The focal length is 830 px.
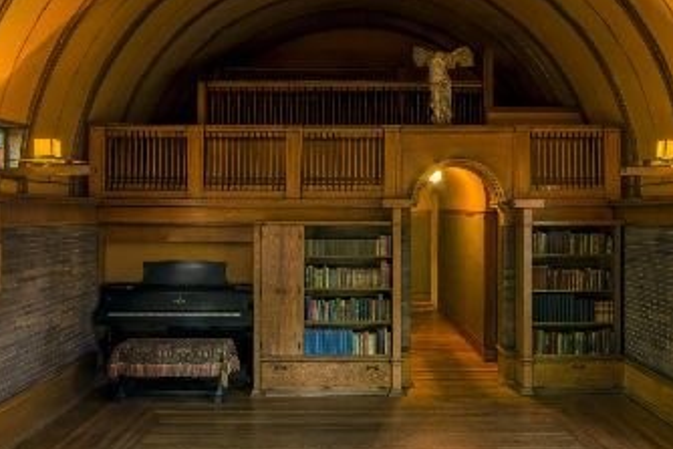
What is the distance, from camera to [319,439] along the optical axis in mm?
7762

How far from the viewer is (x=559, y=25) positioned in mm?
9144

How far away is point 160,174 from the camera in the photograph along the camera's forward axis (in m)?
9.57

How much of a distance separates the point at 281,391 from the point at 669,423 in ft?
13.5

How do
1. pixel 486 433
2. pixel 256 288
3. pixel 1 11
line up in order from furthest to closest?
pixel 256 288 → pixel 486 433 → pixel 1 11

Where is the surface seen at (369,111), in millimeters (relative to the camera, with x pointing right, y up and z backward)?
(443, 1497, -10935)

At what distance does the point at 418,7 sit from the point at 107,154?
4.74 m

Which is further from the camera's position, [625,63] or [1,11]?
[625,63]

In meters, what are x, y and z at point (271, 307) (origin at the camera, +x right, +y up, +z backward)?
(-0.74, -0.93, -9.50)

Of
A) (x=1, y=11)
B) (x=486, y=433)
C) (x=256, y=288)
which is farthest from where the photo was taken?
(x=256, y=288)

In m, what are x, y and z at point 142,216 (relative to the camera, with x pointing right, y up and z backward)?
(-2.24, 0.10, -9.65)

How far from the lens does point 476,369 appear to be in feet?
35.2

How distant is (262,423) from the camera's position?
27.3ft

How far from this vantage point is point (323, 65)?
1216 cm

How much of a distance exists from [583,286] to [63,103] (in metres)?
6.08

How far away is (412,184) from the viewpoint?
944cm

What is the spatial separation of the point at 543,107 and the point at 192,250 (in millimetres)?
4713

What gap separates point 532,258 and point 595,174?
1208 millimetres

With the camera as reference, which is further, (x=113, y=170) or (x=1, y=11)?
(x=113, y=170)

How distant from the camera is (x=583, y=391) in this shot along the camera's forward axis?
9.54m

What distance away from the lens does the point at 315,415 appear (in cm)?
863

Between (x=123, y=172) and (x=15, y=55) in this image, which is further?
(x=123, y=172)

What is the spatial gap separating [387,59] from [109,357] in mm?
5936
